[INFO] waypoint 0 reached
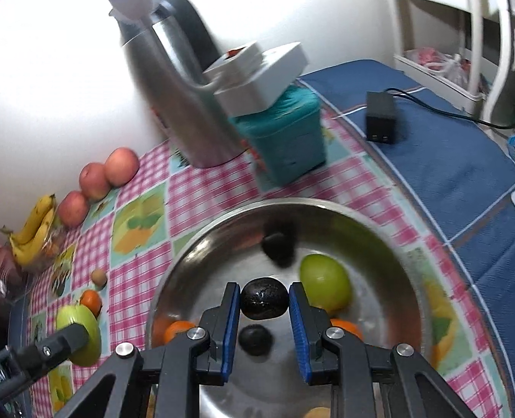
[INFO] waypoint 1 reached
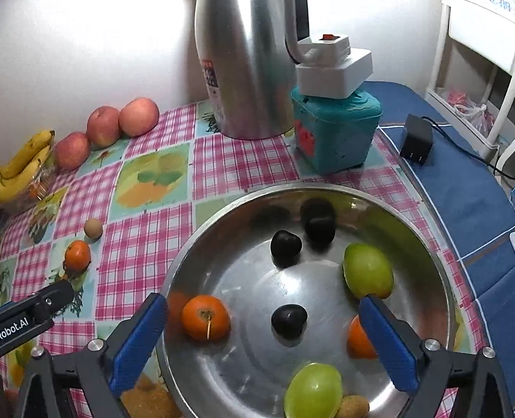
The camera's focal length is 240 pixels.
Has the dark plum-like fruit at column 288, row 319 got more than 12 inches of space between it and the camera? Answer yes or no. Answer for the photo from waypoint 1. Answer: No
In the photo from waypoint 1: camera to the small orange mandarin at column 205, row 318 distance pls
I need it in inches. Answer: 5.9 inches
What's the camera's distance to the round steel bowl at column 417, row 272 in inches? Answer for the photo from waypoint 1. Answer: 6.3 inches
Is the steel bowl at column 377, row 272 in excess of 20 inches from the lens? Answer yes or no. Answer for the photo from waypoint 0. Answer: No
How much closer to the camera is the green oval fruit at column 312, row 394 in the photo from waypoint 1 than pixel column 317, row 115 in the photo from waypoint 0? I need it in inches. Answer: 3.9 inches
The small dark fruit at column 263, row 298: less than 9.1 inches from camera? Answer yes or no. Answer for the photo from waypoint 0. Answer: Yes
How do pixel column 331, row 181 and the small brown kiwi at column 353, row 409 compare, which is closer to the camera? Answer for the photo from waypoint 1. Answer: The small brown kiwi at column 353, row 409
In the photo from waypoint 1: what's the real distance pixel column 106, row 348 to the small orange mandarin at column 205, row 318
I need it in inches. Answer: 3.8 inches
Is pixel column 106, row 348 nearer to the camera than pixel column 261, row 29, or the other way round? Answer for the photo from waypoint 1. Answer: Pixel column 106, row 348
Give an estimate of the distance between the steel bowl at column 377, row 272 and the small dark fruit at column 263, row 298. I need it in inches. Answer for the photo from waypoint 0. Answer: 4.2 inches
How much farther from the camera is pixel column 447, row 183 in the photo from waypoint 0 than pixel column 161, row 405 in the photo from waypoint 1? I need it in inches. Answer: 2.2 inches
